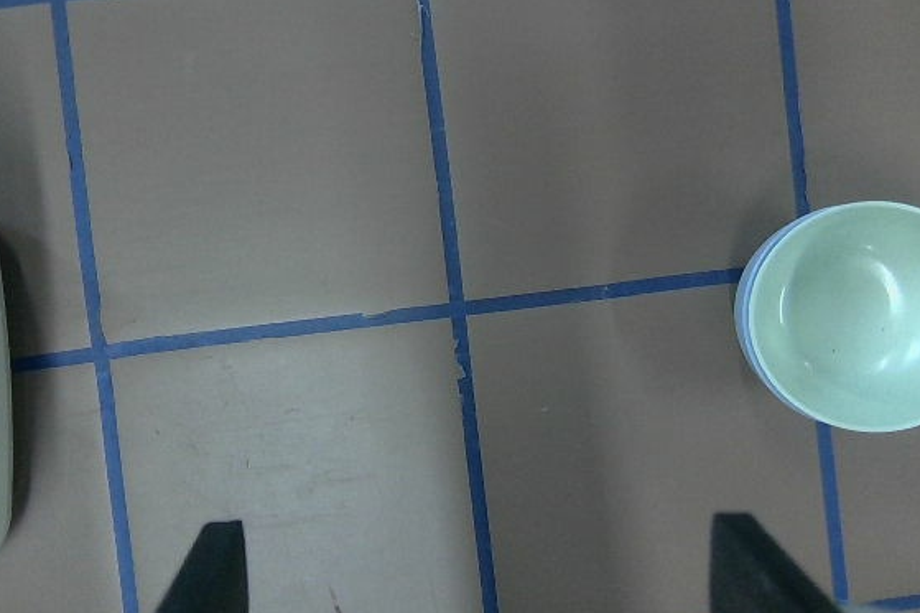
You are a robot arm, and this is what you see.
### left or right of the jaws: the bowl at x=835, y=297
For the bowl at x=835, y=297, it's right.

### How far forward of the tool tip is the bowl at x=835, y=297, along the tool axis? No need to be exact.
Something like 0.35 meters.

